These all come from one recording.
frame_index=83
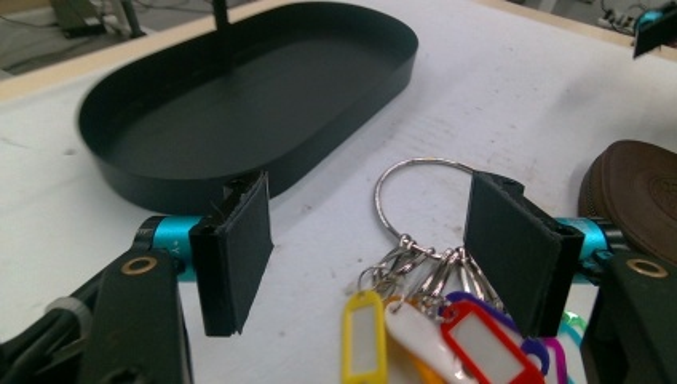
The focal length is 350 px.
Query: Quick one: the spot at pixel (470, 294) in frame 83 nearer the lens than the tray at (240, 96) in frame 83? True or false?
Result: True.
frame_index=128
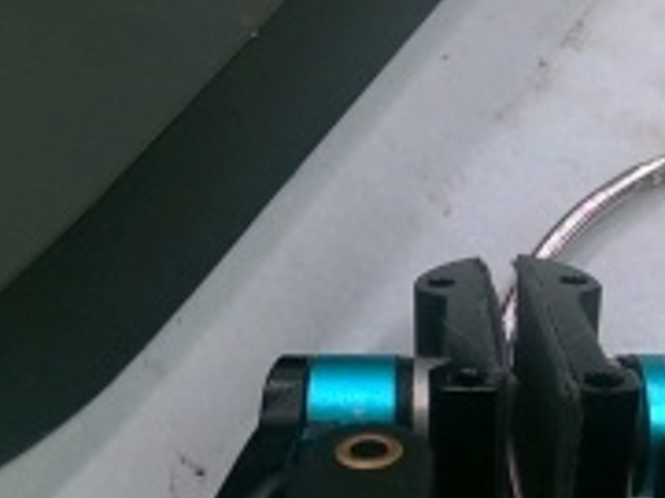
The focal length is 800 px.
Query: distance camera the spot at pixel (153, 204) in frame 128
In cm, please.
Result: Around 10.8 centimeters.
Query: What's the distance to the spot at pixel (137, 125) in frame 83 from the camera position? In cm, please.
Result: Around 24.7 centimeters.
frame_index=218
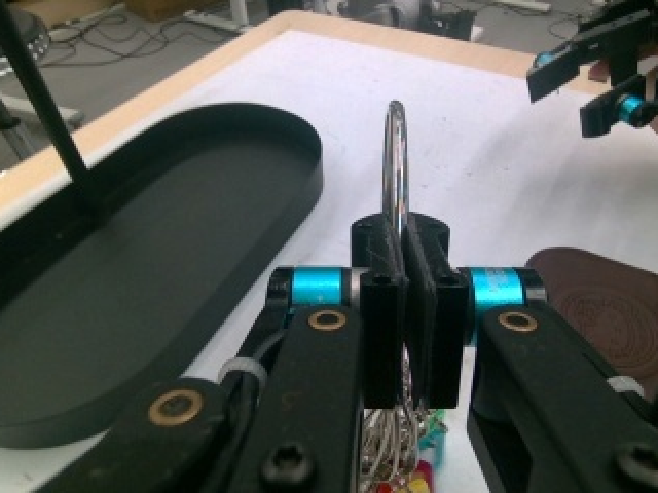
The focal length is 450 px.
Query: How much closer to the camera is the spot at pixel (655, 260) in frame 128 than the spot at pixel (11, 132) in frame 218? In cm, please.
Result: 93.4 centimeters.
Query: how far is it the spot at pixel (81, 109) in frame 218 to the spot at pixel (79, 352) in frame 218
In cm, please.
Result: Around 173.3 centimeters.
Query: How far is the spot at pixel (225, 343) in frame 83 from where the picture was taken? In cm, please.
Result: Around 15.0 centimeters.
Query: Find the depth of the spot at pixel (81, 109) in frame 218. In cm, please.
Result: Around 170.2 centimeters.
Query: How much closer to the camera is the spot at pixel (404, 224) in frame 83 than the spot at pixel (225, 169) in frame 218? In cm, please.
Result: 17.5 centimeters.
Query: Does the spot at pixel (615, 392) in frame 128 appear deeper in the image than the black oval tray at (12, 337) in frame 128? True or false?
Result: False.
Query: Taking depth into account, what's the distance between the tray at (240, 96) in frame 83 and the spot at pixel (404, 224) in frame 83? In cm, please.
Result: Around 17.2 centimeters.
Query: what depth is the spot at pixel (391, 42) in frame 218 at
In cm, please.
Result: Around 58.7 centimeters.
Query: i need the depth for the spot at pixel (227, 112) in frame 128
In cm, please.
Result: Around 11.1 centimeters.
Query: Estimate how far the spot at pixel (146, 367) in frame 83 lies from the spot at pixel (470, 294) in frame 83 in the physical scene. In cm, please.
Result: Around 14.3 centimeters.
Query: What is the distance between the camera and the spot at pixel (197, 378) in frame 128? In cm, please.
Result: Around 11.8 centimeters.
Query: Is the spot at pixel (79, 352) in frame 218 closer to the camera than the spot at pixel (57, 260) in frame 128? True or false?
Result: False.
